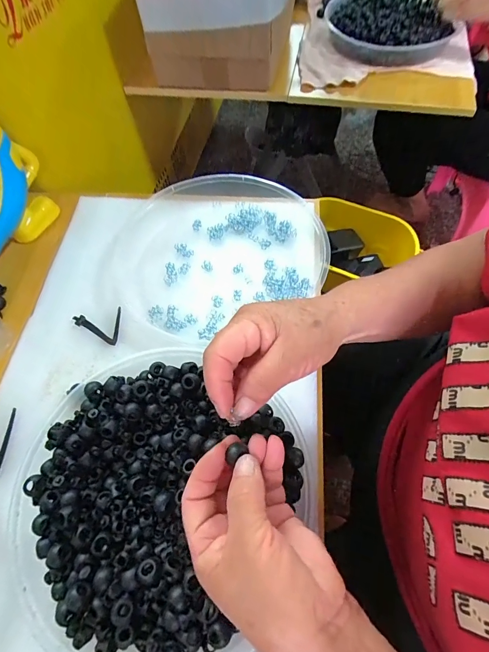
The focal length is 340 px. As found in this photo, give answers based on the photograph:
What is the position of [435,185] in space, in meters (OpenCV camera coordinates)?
(0.801, -0.589, 1.427)

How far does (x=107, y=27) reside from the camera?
61.9 centimetres

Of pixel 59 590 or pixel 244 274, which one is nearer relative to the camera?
pixel 59 590

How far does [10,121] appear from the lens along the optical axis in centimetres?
79.6

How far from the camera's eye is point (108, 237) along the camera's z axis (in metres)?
0.44

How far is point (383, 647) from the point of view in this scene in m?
0.19

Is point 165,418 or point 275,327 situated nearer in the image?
point 275,327

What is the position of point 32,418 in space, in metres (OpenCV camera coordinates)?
(-0.212, 0.092, 0.339)

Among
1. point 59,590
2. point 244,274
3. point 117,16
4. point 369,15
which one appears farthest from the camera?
point 369,15

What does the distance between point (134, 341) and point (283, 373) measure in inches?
8.29

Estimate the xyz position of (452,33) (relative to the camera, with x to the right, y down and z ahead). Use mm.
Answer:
(527, -742, 861)

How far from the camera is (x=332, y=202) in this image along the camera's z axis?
27.17 inches

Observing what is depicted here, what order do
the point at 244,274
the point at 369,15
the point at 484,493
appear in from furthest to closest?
the point at 369,15, the point at 244,274, the point at 484,493

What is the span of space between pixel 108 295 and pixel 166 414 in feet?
0.57

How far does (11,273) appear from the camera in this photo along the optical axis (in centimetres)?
45.3

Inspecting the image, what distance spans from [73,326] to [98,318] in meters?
0.03

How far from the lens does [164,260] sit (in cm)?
41.8

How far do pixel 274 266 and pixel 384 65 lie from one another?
703 millimetres

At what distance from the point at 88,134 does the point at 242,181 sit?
60.5cm

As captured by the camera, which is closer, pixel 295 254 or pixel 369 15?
pixel 295 254

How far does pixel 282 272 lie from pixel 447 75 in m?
0.73

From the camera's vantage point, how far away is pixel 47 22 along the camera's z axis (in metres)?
0.63

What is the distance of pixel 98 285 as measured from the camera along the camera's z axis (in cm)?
40.0
